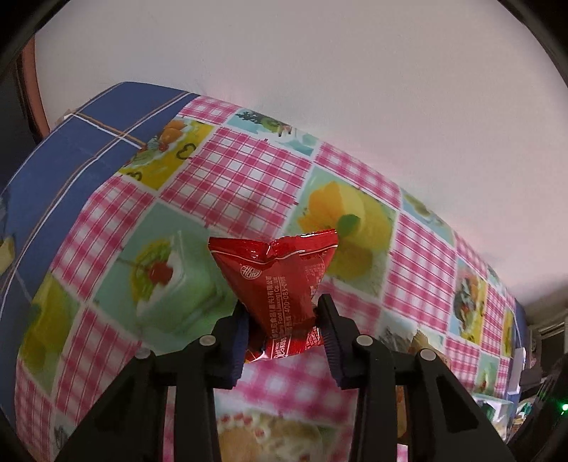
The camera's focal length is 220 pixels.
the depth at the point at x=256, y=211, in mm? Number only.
207

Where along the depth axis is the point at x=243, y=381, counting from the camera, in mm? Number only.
142

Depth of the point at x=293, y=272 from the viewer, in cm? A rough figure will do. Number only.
10

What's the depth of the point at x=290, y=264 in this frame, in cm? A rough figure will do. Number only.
10

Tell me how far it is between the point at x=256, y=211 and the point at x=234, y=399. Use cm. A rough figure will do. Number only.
17

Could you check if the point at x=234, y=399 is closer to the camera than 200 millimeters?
Yep

